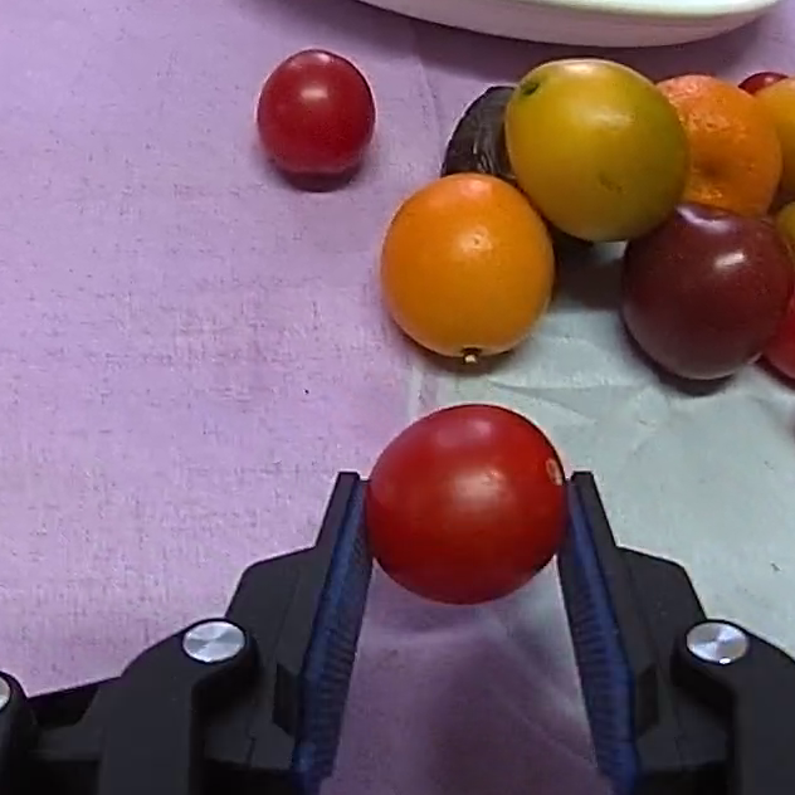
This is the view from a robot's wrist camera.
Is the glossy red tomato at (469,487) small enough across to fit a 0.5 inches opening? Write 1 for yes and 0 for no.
0
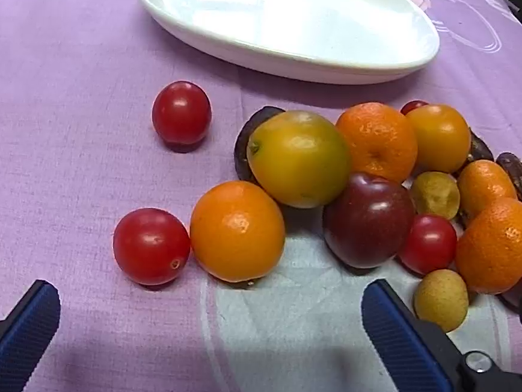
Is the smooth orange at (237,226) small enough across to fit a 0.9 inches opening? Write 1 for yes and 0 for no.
0
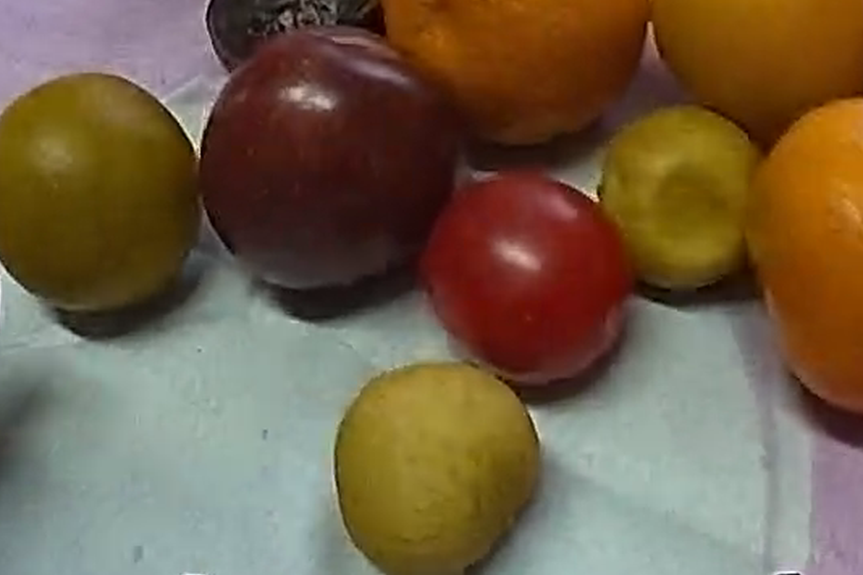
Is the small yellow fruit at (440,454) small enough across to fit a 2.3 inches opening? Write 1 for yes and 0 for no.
1
